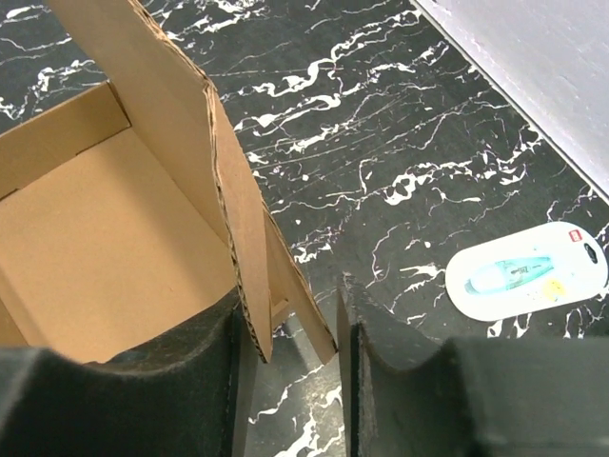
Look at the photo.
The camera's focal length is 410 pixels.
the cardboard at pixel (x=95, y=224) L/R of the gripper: left
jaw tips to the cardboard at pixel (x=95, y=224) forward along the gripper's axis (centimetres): 16.8
